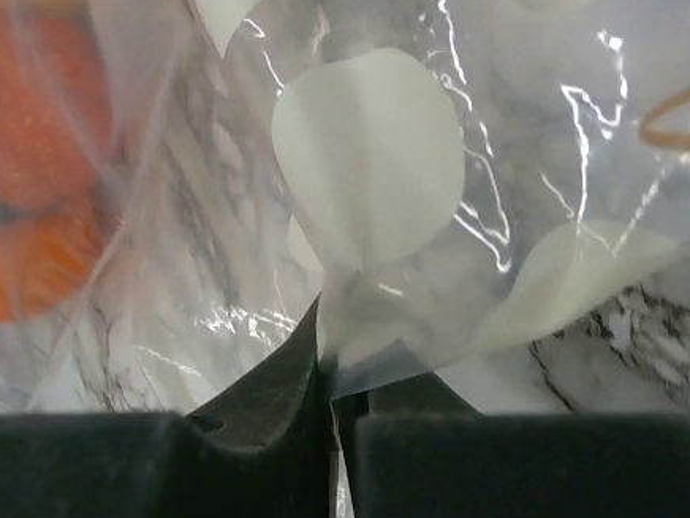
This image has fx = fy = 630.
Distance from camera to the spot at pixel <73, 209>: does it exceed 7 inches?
Yes.
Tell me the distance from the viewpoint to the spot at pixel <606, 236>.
5.7 inches.
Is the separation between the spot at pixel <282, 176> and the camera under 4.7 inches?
No.
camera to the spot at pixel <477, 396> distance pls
6.8 inches.
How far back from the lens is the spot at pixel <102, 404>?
12.6 inches.
